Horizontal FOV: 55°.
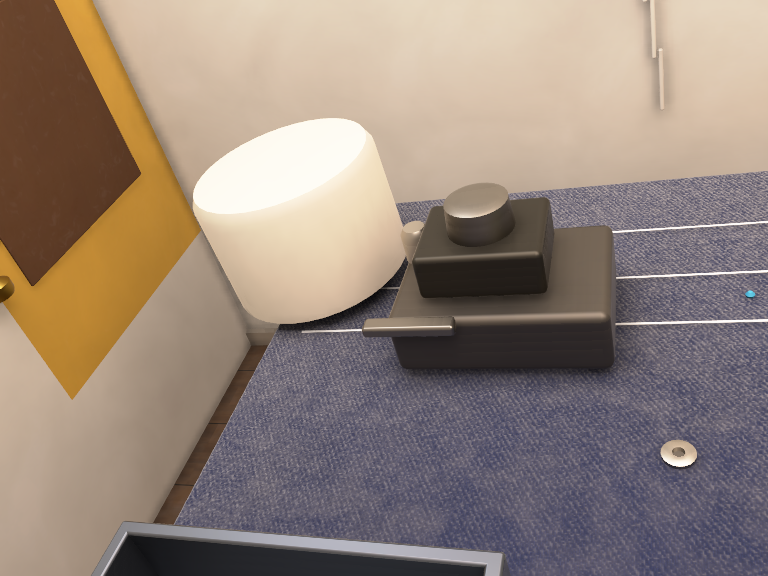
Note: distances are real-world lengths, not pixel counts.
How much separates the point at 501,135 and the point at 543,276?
2.990 ft

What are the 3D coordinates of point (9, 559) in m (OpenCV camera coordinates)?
(-0.833, 0.604, 1.630)

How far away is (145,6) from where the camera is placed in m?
1.924

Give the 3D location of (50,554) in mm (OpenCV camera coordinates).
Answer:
(-791, 632, 1739)

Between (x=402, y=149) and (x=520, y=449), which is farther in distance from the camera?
(x=402, y=149)

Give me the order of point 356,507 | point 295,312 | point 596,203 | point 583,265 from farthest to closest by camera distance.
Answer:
point 596,203 → point 295,312 → point 583,265 → point 356,507

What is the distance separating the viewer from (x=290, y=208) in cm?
121.9

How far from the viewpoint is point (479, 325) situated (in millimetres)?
1100

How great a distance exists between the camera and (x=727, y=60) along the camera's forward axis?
5.421 feet

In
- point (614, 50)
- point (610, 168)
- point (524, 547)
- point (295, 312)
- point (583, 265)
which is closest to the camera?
point (524, 547)

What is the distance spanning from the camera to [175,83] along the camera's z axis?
2050 mm

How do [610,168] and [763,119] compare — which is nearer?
[763,119]

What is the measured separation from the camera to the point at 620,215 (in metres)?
1.409

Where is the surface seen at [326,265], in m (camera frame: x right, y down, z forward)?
(-0.101, -0.040, 1.287)

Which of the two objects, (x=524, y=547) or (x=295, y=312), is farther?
(x=295, y=312)

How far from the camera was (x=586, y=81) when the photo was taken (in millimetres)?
1761

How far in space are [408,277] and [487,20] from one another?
2.685ft

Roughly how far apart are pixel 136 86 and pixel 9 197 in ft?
1.905

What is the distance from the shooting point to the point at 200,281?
2.362m

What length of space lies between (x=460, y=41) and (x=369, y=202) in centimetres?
68.5

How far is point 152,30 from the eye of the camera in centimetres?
196.3

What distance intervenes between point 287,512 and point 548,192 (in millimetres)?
866

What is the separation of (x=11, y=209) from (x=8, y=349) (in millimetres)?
318
